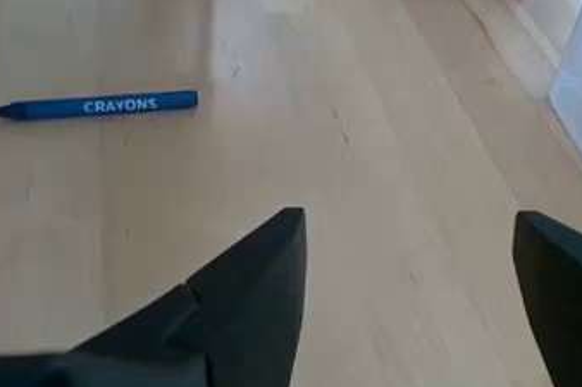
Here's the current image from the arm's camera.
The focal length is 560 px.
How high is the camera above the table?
204 mm.

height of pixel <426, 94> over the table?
0 mm.

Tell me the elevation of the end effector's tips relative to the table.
116 mm.

